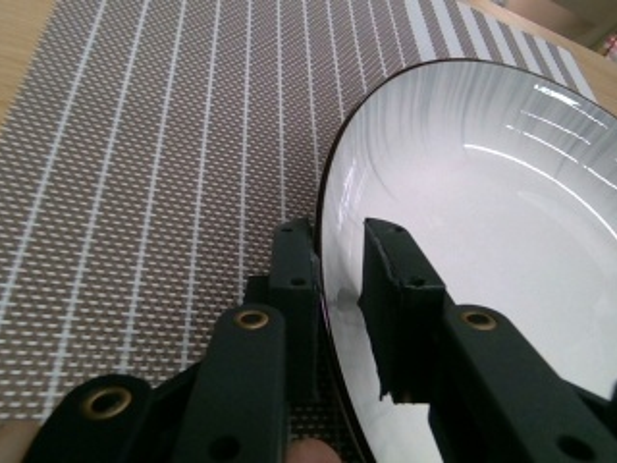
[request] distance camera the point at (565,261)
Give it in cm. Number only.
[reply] 17.0
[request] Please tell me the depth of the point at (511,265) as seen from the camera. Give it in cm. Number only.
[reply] 15.6
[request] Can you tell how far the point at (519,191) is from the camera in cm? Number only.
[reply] 17.9
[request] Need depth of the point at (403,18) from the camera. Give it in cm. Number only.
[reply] 22.1
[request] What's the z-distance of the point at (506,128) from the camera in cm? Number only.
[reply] 17.9
